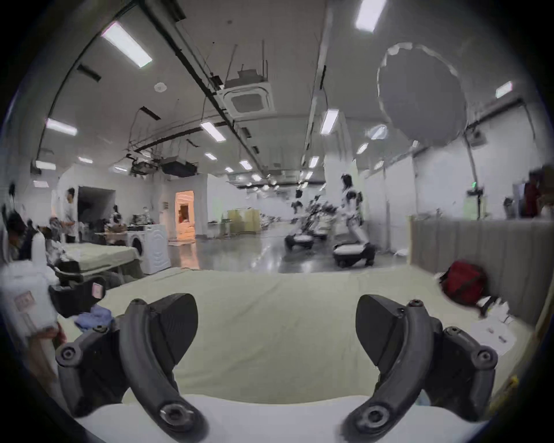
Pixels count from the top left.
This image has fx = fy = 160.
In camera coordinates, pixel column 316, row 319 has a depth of 0.55 m.
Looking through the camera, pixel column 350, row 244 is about 2.55 m away.
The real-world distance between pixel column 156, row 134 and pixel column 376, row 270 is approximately 8.70 m.
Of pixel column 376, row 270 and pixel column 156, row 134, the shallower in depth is pixel column 376, row 270.
